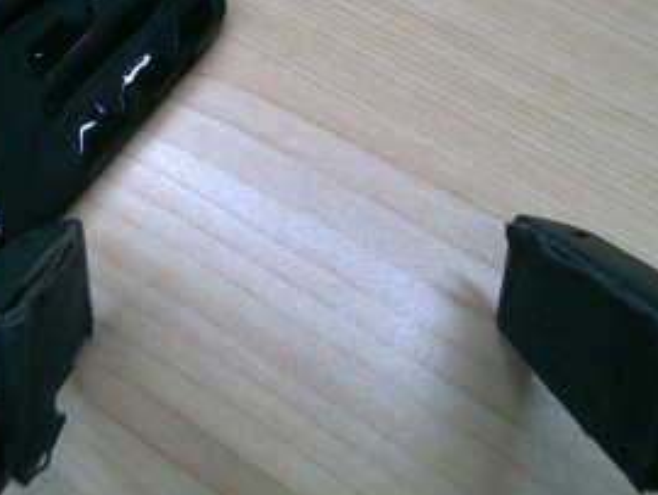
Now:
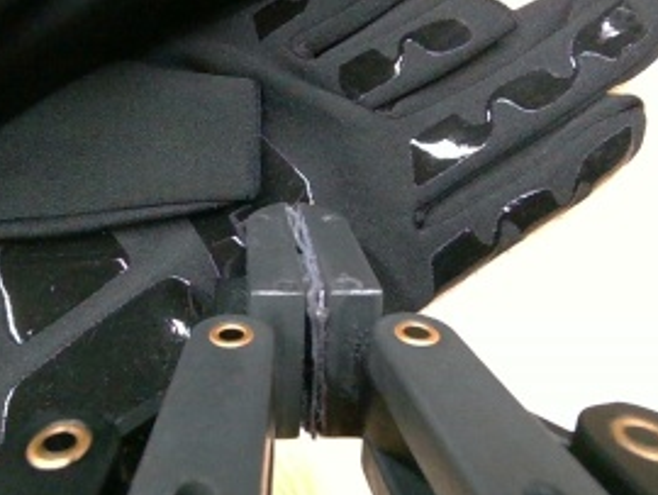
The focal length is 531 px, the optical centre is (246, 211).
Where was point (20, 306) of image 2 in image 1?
out of view
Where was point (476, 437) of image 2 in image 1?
on the gripper
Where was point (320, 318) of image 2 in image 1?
moved
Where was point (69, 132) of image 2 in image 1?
out of view
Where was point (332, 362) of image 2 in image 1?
moved
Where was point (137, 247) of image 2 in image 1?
moved
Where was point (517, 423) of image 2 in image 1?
on the gripper
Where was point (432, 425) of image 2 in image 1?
on the gripper
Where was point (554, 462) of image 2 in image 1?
on the gripper
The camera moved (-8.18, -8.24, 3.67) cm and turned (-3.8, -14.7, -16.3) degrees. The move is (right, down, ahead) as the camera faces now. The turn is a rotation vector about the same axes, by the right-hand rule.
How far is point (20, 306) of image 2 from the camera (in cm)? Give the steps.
In image 1: out of view, so can't triangulate
Estimated depth ≈ 12.4 cm
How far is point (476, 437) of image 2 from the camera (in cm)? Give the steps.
In image 1: it moves with the camera, so can't triangulate
Estimated depth ≈ 5.1 cm
